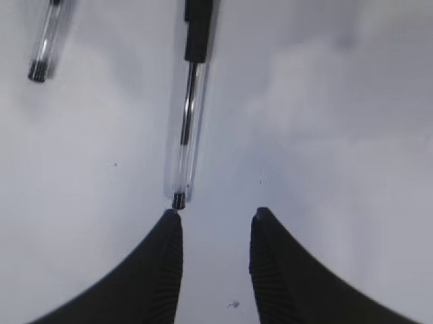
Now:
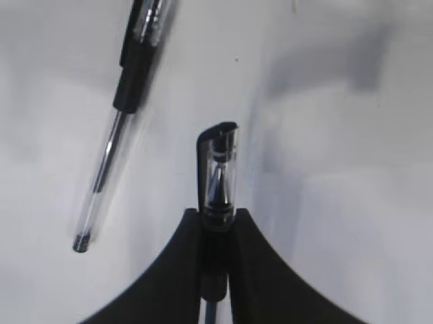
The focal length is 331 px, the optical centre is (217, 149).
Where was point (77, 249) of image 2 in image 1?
[33, 79]
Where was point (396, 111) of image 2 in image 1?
out of view
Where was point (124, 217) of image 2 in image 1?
[84, 47]
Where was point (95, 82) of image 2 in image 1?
out of view
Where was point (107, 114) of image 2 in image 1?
out of view
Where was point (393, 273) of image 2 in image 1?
[351, 117]
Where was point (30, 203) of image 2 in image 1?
out of view
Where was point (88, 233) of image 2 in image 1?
[45, 65]
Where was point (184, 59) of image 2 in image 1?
out of view
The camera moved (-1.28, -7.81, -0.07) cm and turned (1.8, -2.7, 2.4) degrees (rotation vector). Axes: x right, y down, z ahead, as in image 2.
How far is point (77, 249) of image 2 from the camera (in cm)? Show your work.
In image 1: (33, 79)
Lens distortion: small
Corrected for the turn = (33, 79) rotated by (-1.8, 2.7, -2.4) degrees = (51, 99)
Disparity in y = 99 - 249 = -150 px
Pixels from centre = 99 - 149 = -50 px
Depth = (focal length * move down - pixels from centre * move ahead) / disparity = (331 * (-7.81) - (-50) * (-0.07)) / (-150) = (-2585.11 - 3.5) / (-150) = -2588.61 / (-150) = 17.3 cm
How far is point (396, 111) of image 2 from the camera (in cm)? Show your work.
In image 1: out of view, so can't triangulate
Depth by eye ≈ 14.0 cm
